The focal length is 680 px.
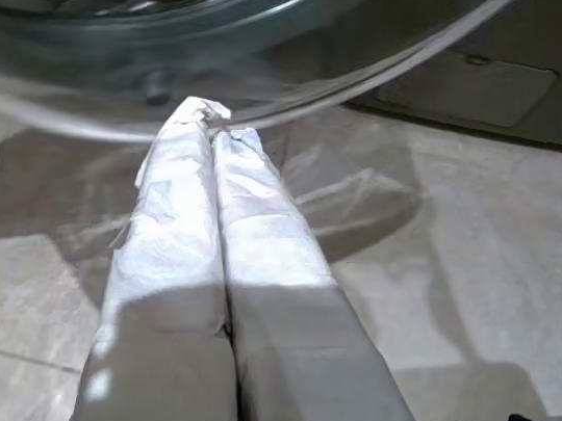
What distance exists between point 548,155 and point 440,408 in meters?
0.347

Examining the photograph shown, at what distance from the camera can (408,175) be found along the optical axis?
892mm

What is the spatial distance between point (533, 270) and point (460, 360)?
0.140m

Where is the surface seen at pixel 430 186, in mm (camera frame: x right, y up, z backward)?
(178, 32, -889)

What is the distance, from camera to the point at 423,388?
2.598ft

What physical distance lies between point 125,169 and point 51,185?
10.4 centimetres

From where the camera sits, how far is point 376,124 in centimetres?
91.9

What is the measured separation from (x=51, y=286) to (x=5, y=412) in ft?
0.523

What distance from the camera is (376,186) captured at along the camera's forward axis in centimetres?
88.3

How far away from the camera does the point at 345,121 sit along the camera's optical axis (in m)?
0.916

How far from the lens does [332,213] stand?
86.8 centimetres

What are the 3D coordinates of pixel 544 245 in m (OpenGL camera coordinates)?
(0.300, -0.039, -0.862)

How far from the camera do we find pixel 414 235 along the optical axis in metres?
0.861

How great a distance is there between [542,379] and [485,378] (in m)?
0.059

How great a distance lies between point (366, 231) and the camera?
86.1cm

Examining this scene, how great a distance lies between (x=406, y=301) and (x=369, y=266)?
2.25 inches

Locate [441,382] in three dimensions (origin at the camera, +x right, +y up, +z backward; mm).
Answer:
(170, -187, -797)

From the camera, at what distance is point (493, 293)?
2.749 ft
